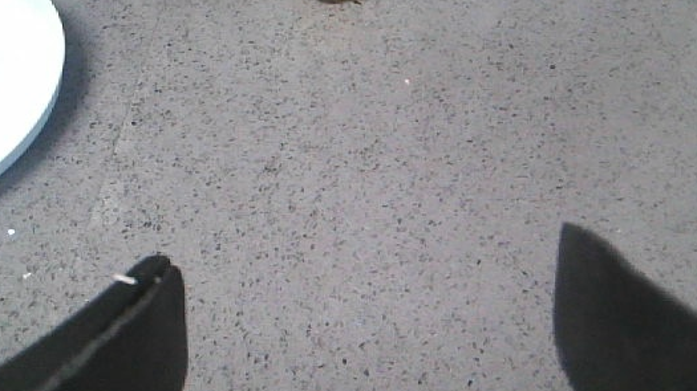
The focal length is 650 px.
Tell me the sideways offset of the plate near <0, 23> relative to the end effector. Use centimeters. 22.5 centimeters to the left
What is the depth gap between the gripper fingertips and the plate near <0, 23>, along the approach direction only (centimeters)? ~29.9 centimeters
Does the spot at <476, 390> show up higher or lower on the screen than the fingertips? lower
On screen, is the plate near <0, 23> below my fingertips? no
